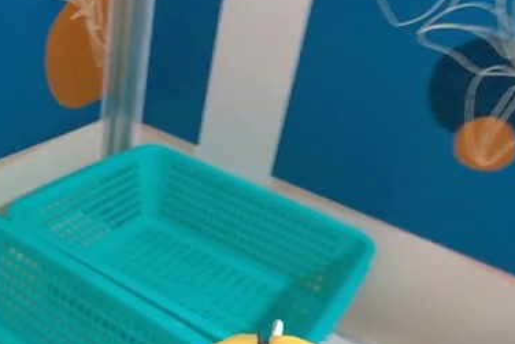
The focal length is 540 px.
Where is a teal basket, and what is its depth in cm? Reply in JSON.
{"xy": [230, 255], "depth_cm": 72.7}
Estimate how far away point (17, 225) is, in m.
0.538
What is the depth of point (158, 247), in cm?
72.4
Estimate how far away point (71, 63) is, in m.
0.656
